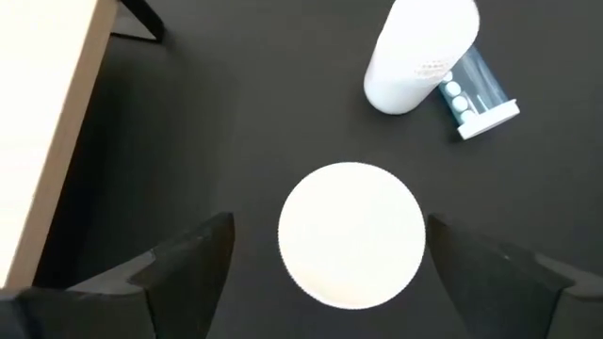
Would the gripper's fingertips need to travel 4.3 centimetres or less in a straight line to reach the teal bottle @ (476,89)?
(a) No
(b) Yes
(a) No
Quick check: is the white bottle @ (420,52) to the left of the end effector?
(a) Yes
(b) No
(b) No
